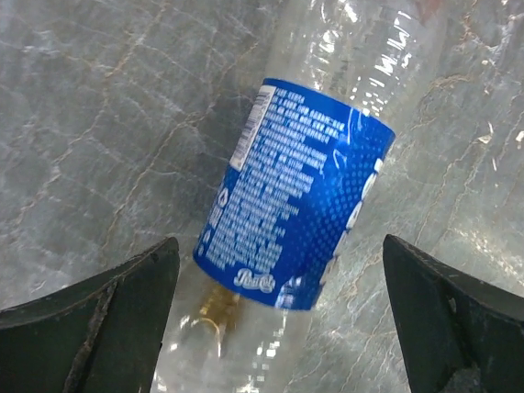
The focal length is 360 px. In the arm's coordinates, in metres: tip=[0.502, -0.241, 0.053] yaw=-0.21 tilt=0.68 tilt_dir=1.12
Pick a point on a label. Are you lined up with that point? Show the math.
Label: at (309, 155)
Spot straight below the gripper: (280, 245)
Offset right in the image ≈ 0.007 m
Offset up in the image ≈ 0.039 m
Image right, in the arm's axes = (cos(yaw), sin(yaw)) = (cos(-0.21), sin(-0.21)) = (0.978, -0.208)
Image up, in the arm's axes = (-sin(yaw), cos(yaw)) = (0.208, 0.978)
Move = offset right × image right + offset up × image up = 0.007 × (0.978, -0.208) + 0.039 × (0.208, 0.978) = (0.015, 0.037) m
New position = tip + move = (0.502, -0.241) + (0.015, 0.037) = (0.517, -0.204) m
Distance to move = √(0.015² + 0.037²) = 0.040 m
Lined up (within 0.02 m)? 0.040 ≥ 0.02, so no
